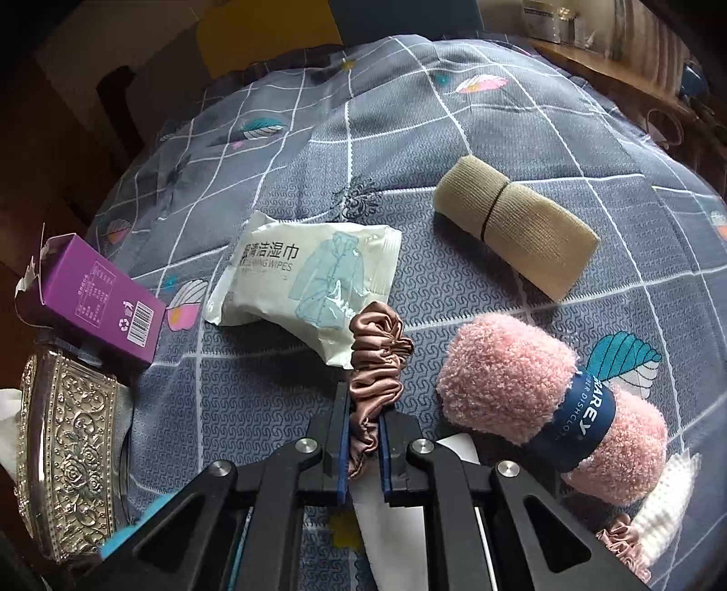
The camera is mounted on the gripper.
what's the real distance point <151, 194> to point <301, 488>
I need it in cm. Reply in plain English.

Roughly 53.5 cm in a straight line.

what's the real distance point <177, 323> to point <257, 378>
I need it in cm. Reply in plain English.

Roughly 10.8 cm in a straight line.

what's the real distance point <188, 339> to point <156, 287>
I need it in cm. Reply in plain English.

Roughly 11.1 cm in a straight line.

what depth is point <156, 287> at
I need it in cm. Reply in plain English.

It's roughly 23.3 cm from the lens.

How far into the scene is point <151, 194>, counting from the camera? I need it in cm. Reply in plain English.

About 35.7 cm from the camera.

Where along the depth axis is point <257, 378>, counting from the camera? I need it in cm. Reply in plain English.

Approximately 16.2 cm.

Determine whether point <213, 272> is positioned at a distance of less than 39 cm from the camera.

yep

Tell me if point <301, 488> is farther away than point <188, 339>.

nope

